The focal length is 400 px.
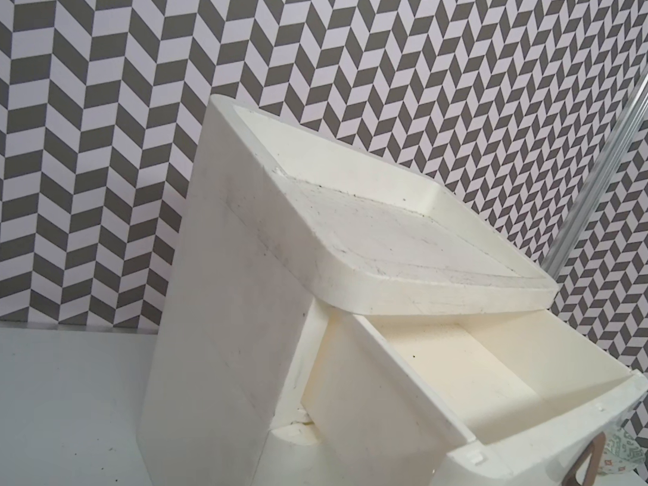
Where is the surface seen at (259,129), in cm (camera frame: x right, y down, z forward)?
(-4.3, -7.7, 32.3)

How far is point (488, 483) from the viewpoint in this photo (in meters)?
0.124

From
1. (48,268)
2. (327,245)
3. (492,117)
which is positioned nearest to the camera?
(327,245)

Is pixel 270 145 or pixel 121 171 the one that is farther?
pixel 121 171

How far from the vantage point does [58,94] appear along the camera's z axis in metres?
0.440

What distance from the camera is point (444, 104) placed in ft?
1.983

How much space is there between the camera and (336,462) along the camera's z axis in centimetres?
22.5

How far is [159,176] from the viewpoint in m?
0.498

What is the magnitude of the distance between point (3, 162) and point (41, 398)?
211mm

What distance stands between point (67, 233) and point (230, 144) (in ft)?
1.035

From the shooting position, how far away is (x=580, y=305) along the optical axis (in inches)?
29.80

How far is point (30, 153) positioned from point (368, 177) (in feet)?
1.065

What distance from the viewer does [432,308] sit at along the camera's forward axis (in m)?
0.220

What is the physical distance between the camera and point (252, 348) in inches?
8.88

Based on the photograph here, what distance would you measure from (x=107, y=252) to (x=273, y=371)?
0.368 meters

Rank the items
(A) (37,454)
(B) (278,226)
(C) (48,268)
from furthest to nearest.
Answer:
1. (C) (48,268)
2. (A) (37,454)
3. (B) (278,226)

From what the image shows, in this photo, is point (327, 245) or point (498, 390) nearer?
point (327, 245)

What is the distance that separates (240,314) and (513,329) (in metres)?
0.257

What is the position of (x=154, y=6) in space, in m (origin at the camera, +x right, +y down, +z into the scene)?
(-0.153, -0.205, 0.440)

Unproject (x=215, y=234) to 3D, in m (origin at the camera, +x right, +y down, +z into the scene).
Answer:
(-0.064, -0.003, 0.266)

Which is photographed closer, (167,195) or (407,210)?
(407,210)

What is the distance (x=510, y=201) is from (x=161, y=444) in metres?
0.672

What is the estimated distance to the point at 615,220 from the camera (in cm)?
73.6
